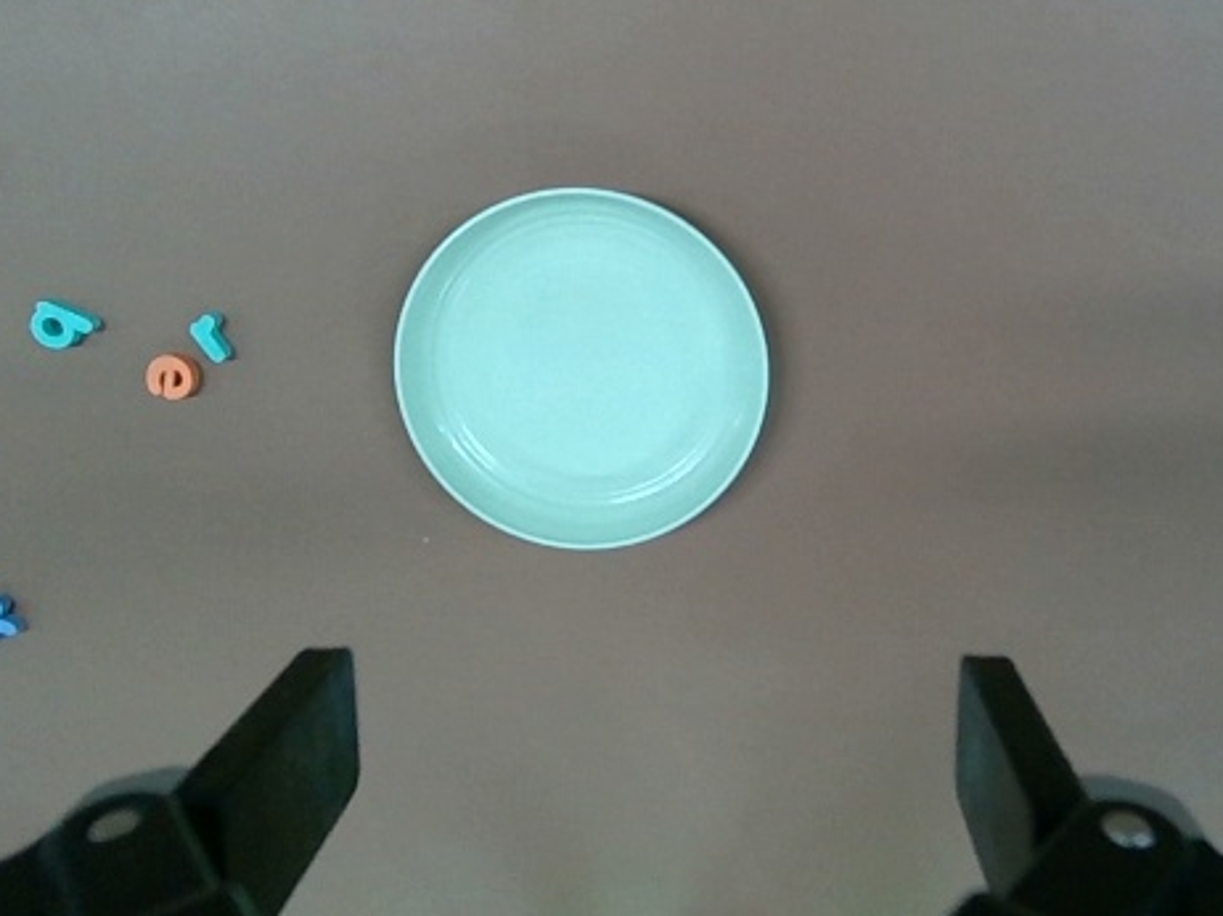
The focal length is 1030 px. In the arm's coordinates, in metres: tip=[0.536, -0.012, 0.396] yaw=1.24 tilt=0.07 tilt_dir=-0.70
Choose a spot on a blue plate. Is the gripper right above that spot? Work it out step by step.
Blue plate: pixel (578, 353)
Where the gripper would land: (725, 286)
Gap right in the picture ≈ -0.081 m
Gap up in the picture ≈ -0.038 m
Picture right, in the arm's axes = (cos(yaw), sin(yaw)) = (cos(1.24), sin(1.24)) = (0.325, 0.946)
Picture up, in the arm's axes = (-sin(yaw), cos(yaw)) = (-0.946, 0.325)
Move = gap right * picture right + gap up * picture up = -0.081 * (0.325, 0.946) + (-0.038) * (-0.946, 0.325) = (0.010, -0.089) m
New position = tip + move = (0.536, -0.012) + (0.010, -0.089) = (0.546, -0.101) m
Length of the move = sqrt(0.010^2 + (-0.089)^2) = 0.090 m
Lined up (within 0.02 m)? 0.090 >= 0.02, so no
